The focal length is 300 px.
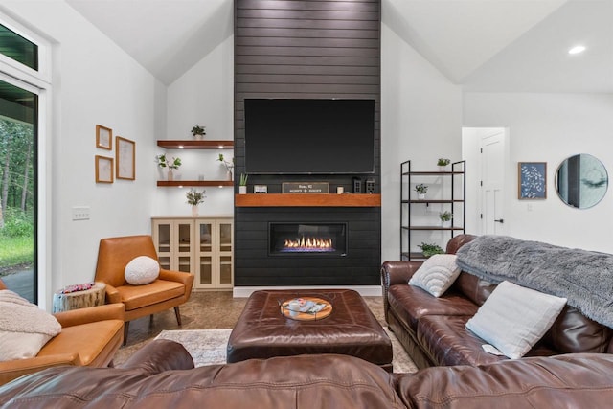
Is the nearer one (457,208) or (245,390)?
(245,390)

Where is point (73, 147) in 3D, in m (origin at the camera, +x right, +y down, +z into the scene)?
(-2.06, -0.50, 2.69)

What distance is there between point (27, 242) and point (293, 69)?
3.26 m

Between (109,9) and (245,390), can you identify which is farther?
(109,9)

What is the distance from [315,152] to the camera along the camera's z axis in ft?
12.6

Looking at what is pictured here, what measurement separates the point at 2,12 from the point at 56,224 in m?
1.56

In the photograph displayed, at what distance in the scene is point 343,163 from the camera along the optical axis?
386 centimetres

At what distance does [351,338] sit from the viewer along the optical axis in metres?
1.77

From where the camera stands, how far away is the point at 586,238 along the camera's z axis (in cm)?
492

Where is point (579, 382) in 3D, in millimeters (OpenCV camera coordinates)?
(458, 298, 510)

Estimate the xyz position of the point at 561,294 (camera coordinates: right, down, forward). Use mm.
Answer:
(1318, 465, 1574)

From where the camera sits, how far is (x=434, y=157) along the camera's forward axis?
14.3 ft

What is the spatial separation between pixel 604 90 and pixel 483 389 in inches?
254

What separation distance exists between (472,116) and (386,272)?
3.36 metres

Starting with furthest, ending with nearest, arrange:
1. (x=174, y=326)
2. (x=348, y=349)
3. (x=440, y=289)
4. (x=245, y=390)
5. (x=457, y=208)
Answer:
(x=457, y=208) → (x=174, y=326) → (x=440, y=289) → (x=348, y=349) → (x=245, y=390)

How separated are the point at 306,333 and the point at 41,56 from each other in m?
3.00

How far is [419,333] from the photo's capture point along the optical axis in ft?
6.57

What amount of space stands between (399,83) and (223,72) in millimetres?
2548

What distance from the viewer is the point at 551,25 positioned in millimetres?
3021

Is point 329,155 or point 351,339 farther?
point 329,155

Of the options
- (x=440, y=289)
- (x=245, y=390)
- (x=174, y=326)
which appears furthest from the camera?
(x=174, y=326)

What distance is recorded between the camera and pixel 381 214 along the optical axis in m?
4.25

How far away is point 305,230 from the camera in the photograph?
407 centimetres
